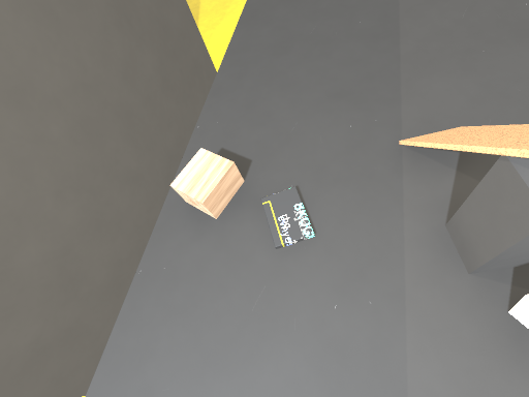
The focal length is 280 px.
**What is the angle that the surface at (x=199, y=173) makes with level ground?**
0°

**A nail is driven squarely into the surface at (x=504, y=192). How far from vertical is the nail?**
90°

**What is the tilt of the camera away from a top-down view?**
32°

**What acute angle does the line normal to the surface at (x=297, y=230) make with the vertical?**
0°

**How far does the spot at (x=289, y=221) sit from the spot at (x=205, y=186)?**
9.0 cm

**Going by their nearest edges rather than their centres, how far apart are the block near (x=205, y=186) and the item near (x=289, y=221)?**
3.3 cm

